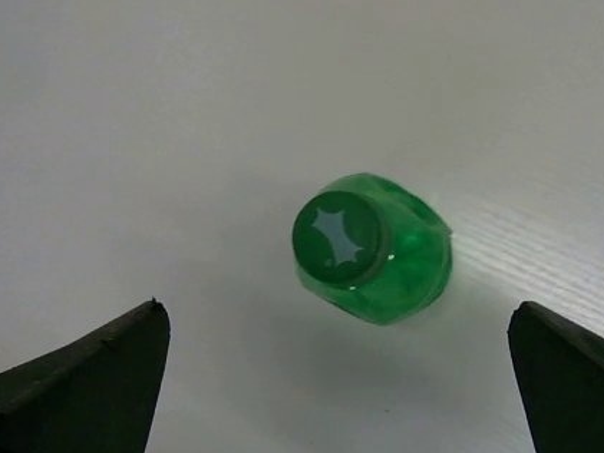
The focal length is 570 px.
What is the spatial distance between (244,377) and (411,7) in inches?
9.48

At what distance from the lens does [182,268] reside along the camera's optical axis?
1.169 feet

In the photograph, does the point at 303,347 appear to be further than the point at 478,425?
Yes

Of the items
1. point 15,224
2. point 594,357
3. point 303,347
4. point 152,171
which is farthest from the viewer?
point 15,224

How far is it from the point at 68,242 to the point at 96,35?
142 millimetres

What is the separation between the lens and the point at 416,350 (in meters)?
0.309

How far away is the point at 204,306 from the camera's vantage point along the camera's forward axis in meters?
0.349

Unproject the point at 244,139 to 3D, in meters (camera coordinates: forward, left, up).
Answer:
(0.354, 0.035, 0.054)

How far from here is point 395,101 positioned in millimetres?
329

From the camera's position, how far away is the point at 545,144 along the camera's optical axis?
0.986 ft

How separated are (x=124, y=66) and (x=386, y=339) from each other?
0.247 metres

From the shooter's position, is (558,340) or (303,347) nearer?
(558,340)

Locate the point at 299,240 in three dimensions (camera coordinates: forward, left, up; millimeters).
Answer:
(176, 1, -4)

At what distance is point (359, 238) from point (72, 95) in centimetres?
29.9

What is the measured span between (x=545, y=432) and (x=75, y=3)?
40.6 centimetres

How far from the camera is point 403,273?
0.196 metres

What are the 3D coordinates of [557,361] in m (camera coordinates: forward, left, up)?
(0.113, -0.053, -0.028)

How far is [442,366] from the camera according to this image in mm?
303

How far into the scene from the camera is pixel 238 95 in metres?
0.359

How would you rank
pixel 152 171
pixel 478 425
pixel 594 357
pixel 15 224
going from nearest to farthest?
pixel 594 357
pixel 478 425
pixel 152 171
pixel 15 224

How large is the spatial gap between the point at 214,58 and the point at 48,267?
0.176m

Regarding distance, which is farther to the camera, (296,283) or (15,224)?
(15,224)

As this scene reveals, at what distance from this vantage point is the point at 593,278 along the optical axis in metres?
0.286
